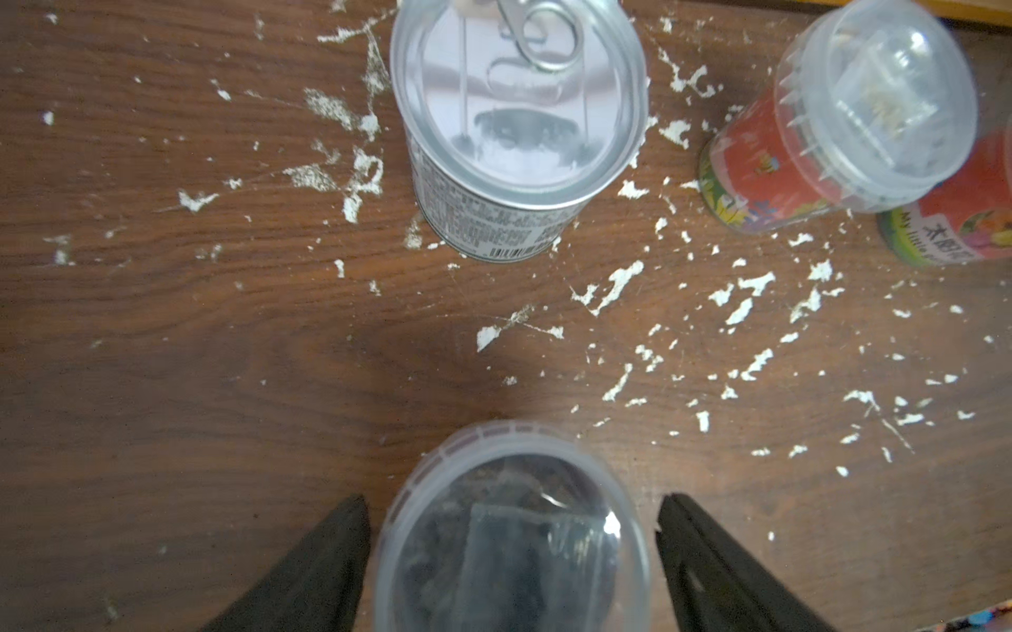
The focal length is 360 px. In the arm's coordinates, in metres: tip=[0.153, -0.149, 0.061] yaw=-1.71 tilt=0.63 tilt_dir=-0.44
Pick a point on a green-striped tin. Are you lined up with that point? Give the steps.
Green-striped tin: pixel (515, 120)
Where the gripper would land if lowered vertically: (510, 512)
Error right in the picture ≈ 0.001 m
Error up in the picture ≈ 0.102 m
Picture right, in the arm's axes = (cos(yaw), sin(yaw)) = (cos(-1.71), sin(-1.71)) = (-0.139, -0.990)
Picture up, in the arm's axes = (-sin(yaw), cos(yaw)) = (0.990, -0.139)
Move = error right × picture right + error up × picture up = 0.001 × (-0.139, -0.990) + 0.102 × (0.990, -0.139) = (0.101, -0.015) m
New position = tip + move = (0.153, -0.149) + (0.101, -0.015) = (0.254, -0.164) m
Length of the move = √(0.101² + (-0.015)²) = 0.102 m
Lined up (within 0.02 m)? 0.102 ≥ 0.02, so no
